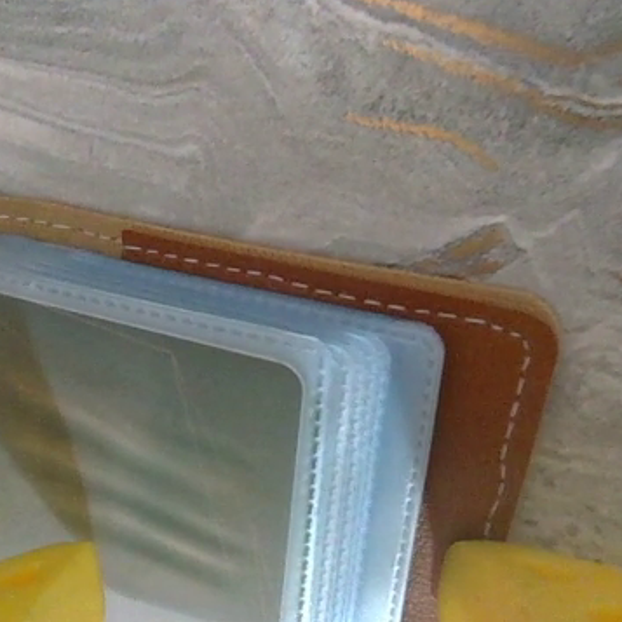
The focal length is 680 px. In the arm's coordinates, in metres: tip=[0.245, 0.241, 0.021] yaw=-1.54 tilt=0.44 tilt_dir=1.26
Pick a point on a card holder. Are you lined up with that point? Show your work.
Card holder: at (232, 434)
Going straight down, the gripper lands at: (283, 570)
Offset right in the image ≈ -0.003 m
Offset up in the image ≈ 0.022 m
Image right, in the arm's axes = (cos(yaw), sin(yaw)) = (cos(-1.54), sin(-1.54)) = (0.031, -1.000)
Image up, in the arm's axes = (-sin(yaw), cos(yaw)) = (1.000, 0.031)
Move = offset right * image right + offset up * image up = -0.003 * (0.031, -1.000) + 0.022 * (1.000, 0.031) = (0.022, 0.004) m
Goal = tip + move = (0.245, 0.241) + (0.022, 0.004) = (0.267, 0.245) m
Length of the move = sqrt(0.022^2 + 0.004^2) = 0.022 m
Lined up (within 0.02 m)? 0.022 >= 0.02, so no
